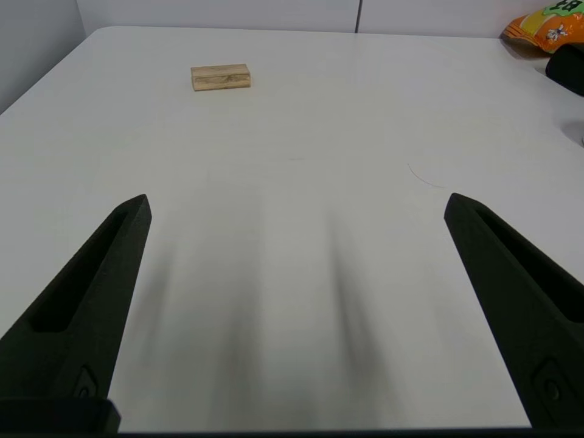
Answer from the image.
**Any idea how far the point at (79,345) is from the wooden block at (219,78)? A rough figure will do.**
about 15 inches

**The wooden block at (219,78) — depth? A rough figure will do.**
about 16 inches

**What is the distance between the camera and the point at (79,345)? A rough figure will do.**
about 3 inches

